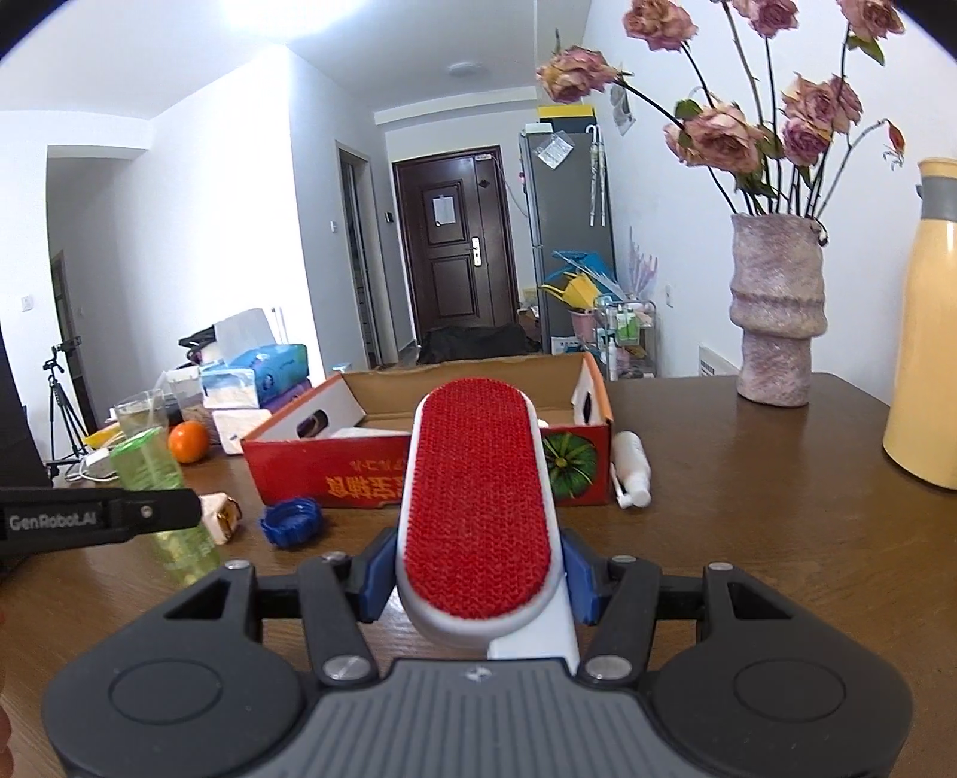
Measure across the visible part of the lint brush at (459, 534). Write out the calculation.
Real size ≈ 4.7 cm
Endpoints: (397, 544), (556, 519)
Size in the image = √((556 − 397)² + (544 − 519)²) = 161 px
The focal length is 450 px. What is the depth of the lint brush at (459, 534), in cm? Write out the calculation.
Depth = focal length × real size / size in the image = 450 × 4.7 / 161 = 13.1 cm
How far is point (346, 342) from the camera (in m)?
3.180
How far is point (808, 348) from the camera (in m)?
0.443
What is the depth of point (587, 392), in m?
0.449
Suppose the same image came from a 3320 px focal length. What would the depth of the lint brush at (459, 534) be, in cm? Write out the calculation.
Depth = focal length × real size / size in the image = 3320 × 4.7 / 161 = 96.9 cm
